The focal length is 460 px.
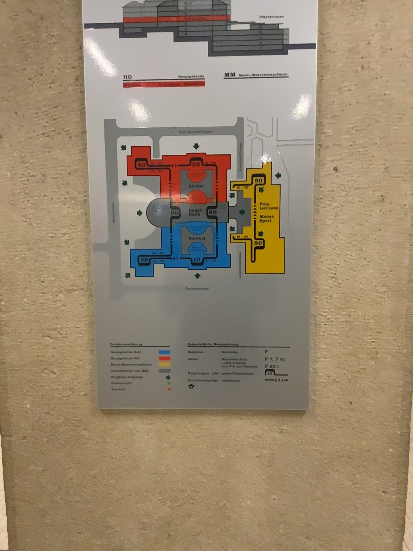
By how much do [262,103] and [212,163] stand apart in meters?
0.14

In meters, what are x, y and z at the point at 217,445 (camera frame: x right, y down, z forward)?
(0.02, 0.36, 0.94)

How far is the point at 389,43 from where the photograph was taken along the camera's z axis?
83cm

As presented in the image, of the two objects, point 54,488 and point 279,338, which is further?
point 54,488

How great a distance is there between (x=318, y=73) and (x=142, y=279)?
1.66 feet

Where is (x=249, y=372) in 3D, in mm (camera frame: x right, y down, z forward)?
(86, 202, 900)

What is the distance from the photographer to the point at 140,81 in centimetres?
84

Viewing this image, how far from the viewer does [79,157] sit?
2.87ft

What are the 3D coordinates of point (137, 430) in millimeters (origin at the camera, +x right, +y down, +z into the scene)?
(-139, 329, 937)

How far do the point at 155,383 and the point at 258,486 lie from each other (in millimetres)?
305

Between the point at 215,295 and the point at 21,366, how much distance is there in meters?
0.42

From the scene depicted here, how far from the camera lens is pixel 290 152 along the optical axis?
2.79ft

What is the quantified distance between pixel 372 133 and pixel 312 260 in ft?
0.85

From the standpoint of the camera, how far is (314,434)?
3.03 feet

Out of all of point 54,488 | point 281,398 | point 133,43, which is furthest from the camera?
point 54,488

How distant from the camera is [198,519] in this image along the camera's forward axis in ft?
3.14

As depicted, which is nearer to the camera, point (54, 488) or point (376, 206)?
point (376, 206)

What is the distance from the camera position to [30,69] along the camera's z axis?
863mm

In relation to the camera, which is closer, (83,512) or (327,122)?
(327,122)

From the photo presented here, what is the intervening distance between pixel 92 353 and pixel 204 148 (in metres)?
0.46

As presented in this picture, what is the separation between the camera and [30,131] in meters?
0.88

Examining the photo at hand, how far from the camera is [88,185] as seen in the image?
2.86 ft

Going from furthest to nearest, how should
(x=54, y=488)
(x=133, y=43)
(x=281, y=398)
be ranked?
(x=54, y=488)
(x=281, y=398)
(x=133, y=43)
